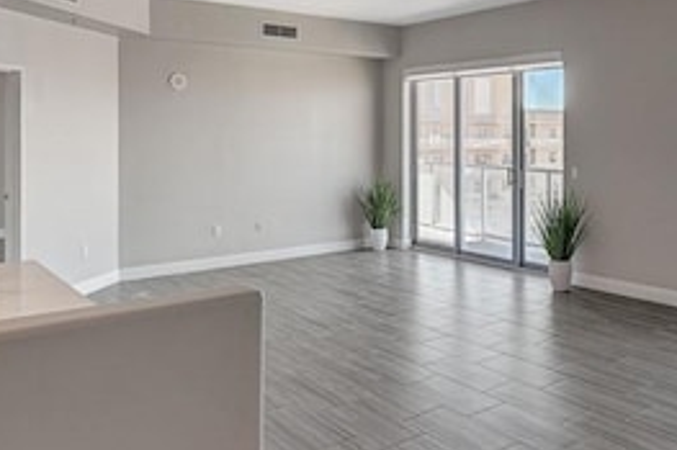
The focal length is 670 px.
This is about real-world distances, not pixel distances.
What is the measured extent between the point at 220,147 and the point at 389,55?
229 cm

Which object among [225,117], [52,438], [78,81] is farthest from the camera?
[225,117]

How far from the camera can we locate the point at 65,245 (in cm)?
619

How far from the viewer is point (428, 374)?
13.5ft

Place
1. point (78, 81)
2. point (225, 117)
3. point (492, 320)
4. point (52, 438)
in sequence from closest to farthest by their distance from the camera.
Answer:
point (52, 438) < point (492, 320) < point (78, 81) < point (225, 117)

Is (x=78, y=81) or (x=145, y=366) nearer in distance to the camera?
(x=145, y=366)

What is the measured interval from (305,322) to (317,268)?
1966 millimetres

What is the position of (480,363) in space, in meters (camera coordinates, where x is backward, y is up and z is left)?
(-4.24, -0.84, -0.91)

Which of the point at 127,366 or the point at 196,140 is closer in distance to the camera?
the point at 127,366

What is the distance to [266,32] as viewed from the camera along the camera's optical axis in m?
6.98

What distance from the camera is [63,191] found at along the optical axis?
20.0ft

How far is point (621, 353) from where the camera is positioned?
4252 millimetres

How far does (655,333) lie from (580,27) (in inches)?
112

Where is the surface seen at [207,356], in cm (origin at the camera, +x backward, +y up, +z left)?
(-146, -25, 25)

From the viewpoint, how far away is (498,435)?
327cm

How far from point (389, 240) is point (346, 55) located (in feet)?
7.60

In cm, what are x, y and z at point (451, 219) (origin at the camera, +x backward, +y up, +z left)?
(-796, 10, -140)

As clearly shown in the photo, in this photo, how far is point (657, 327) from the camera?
4.74 meters

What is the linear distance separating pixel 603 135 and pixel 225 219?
4023 mm

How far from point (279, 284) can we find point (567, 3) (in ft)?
12.5

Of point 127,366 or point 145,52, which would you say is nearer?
point 127,366

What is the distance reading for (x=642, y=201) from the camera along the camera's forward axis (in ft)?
17.8

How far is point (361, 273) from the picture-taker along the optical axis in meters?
6.98
